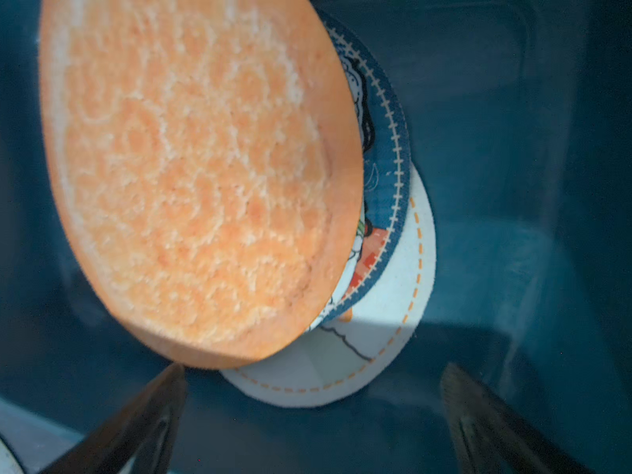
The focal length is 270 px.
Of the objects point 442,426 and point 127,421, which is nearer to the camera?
point 127,421

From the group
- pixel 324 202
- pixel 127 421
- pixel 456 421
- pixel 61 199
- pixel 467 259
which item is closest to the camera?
pixel 127 421

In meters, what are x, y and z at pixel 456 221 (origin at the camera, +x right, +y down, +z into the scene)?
(0.072, -0.008, 0.137)

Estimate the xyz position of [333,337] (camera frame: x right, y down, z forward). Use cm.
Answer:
(1.1, 5.8, 16.5)

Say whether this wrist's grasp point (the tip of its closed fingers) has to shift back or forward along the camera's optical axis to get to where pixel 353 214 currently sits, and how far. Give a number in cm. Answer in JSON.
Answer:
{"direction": "forward", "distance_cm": 2.4}

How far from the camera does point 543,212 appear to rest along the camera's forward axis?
0.412 ft

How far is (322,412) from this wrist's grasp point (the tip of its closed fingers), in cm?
7.8

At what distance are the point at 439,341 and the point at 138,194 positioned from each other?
0.187 metres

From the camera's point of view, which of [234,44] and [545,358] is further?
[545,358]

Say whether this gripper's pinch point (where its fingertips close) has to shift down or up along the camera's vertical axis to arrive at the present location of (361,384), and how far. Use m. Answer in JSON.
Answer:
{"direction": "down", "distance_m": 0.033}

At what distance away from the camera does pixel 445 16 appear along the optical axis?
120 millimetres

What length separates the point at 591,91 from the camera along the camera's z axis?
0.359 feet

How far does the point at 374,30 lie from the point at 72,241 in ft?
0.742

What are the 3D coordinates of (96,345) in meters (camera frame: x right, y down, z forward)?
(-0.164, 0.075, 0.196)

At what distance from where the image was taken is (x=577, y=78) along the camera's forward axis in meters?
0.112

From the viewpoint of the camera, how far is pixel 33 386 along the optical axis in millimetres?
166

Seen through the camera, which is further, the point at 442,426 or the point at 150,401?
the point at 442,426

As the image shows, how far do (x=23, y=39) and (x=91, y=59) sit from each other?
0.090m

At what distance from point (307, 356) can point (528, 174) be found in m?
0.149

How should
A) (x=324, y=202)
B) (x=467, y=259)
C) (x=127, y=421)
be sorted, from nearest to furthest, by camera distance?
(x=127, y=421) → (x=324, y=202) → (x=467, y=259)

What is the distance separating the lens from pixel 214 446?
0.461 feet

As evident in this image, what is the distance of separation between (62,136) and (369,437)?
244mm

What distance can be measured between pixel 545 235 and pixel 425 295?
2.38 inches

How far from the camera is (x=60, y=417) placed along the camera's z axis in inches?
5.98

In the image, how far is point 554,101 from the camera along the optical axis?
0.382ft

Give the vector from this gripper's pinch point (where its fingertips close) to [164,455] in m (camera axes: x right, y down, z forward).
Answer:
(-0.048, 0.017, -0.010)

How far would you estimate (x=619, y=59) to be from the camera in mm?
103
